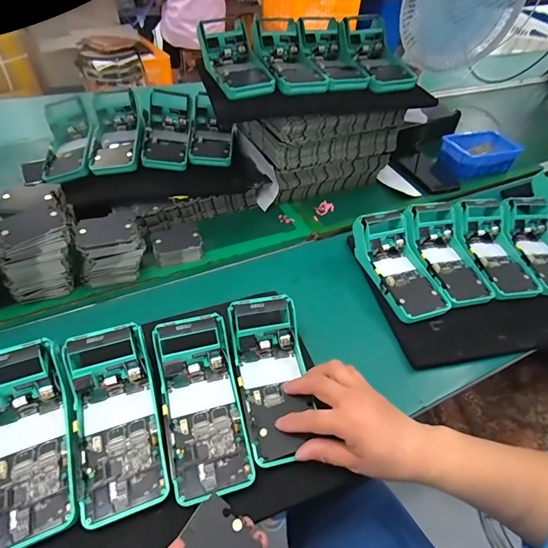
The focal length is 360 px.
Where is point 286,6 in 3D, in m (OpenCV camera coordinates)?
(0.067, -1.441, 1.914)

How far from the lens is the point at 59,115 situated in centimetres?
62.0

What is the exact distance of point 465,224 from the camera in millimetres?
566

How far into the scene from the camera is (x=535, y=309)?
0.507 m

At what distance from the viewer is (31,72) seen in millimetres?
1953

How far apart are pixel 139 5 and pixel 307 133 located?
7.577 ft

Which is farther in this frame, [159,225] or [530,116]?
[530,116]

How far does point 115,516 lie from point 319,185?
54.4 cm

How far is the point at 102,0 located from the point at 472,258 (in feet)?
8.306

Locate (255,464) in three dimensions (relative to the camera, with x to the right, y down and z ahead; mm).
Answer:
(-18, 179, 335)

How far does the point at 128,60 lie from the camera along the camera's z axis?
164.4 centimetres

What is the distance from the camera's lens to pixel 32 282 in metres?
0.435

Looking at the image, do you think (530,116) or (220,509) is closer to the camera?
(220,509)

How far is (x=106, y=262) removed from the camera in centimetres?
44.5

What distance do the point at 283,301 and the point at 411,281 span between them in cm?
21.7

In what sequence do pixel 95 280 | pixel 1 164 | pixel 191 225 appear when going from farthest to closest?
pixel 1 164 → pixel 191 225 → pixel 95 280

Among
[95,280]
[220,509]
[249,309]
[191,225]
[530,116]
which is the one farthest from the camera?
[530,116]

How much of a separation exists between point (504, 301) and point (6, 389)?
0.613 metres

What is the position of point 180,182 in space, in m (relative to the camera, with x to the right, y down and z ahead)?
(-0.156, -0.153, 0.597)

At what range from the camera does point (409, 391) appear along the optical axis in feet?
1.406

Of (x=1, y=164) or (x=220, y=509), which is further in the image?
(x=1, y=164)

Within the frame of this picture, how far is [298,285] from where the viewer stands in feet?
1.718

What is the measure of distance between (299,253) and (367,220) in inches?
4.49
